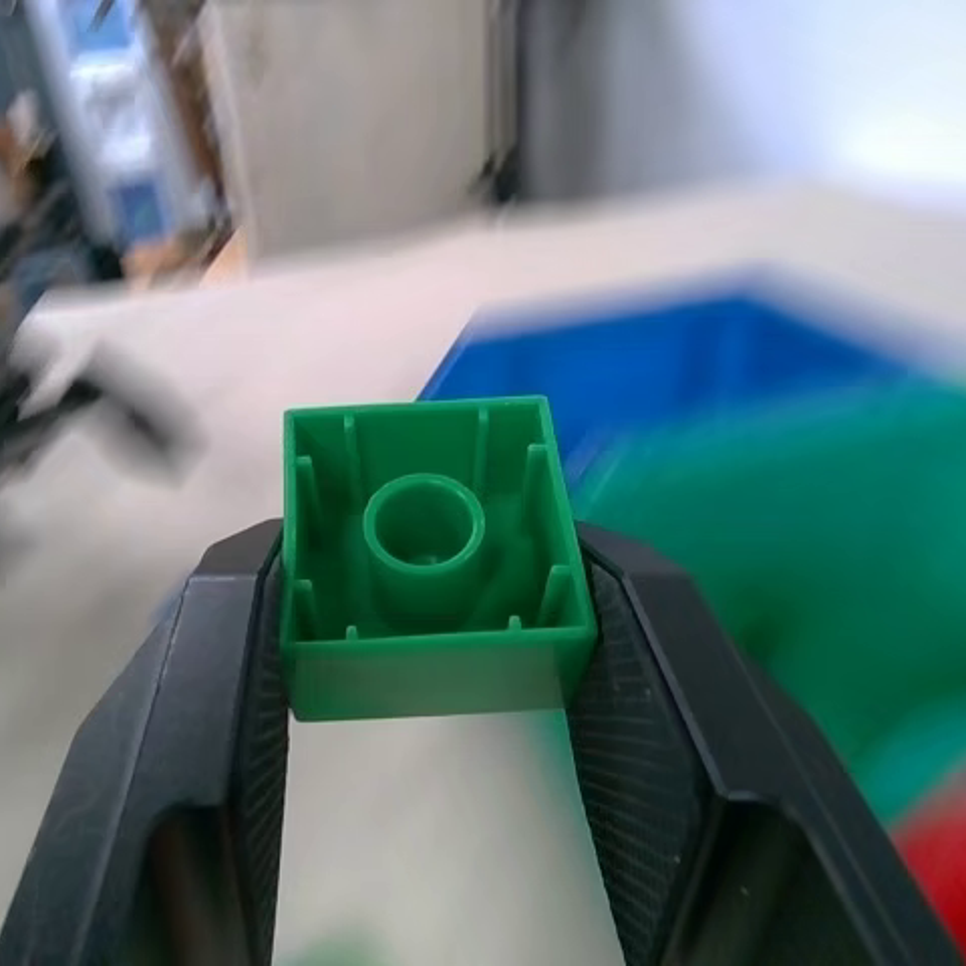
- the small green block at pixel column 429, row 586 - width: 3.1cm.
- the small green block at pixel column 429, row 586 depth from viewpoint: 8.8cm.
